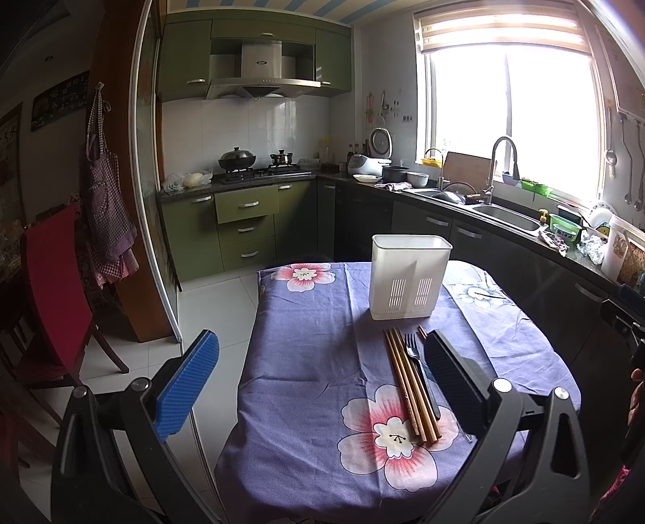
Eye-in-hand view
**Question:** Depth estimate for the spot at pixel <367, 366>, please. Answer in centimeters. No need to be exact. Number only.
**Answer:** 37

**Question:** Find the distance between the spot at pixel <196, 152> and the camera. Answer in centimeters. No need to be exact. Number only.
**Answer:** 190

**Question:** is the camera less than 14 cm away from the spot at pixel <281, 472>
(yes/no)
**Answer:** No.

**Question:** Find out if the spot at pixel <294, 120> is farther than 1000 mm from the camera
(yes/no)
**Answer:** Yes.

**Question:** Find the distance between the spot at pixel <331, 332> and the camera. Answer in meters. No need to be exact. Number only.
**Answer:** 0.45

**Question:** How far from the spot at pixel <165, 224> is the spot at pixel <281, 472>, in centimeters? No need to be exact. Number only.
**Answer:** 182

